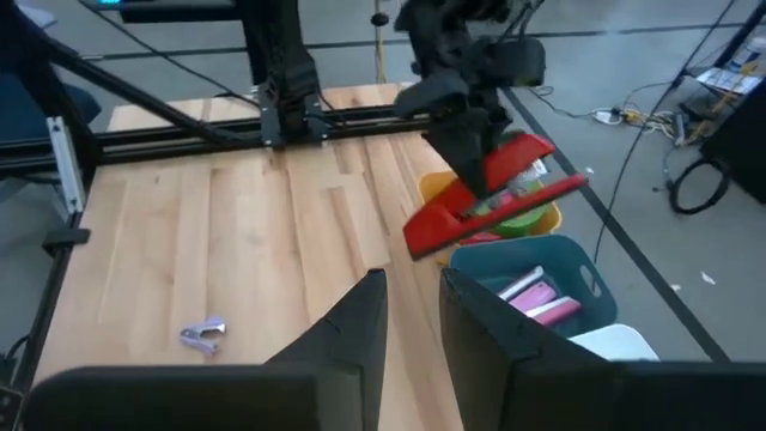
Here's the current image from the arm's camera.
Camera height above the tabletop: 512 mm
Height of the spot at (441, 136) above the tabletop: 286 mm
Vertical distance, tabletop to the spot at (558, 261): 44 mm
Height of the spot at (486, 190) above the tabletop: 258 mm
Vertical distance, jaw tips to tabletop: 417 mm
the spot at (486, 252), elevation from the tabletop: 67 mm
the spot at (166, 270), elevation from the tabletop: 0 mm
